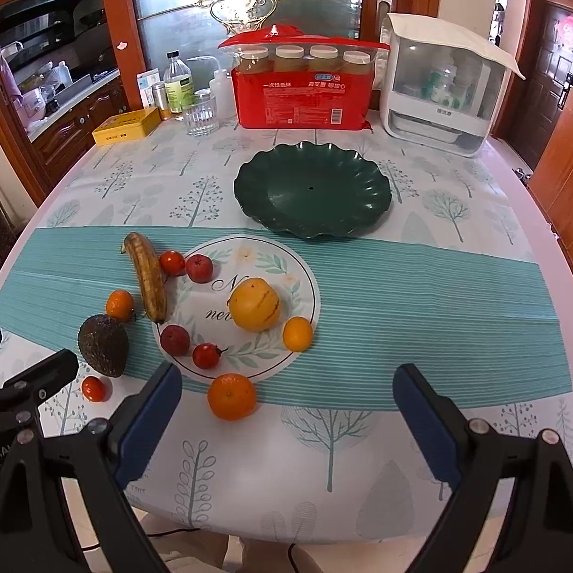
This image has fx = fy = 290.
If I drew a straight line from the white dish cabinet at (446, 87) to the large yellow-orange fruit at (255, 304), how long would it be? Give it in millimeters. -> 577
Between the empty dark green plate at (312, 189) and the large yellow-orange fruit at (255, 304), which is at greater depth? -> empty dark green plate
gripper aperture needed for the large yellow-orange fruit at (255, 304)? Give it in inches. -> 2.1
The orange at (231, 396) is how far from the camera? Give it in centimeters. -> 24.0
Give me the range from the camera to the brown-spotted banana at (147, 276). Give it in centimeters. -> 30.7
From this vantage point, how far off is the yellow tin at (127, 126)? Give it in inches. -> 22.2
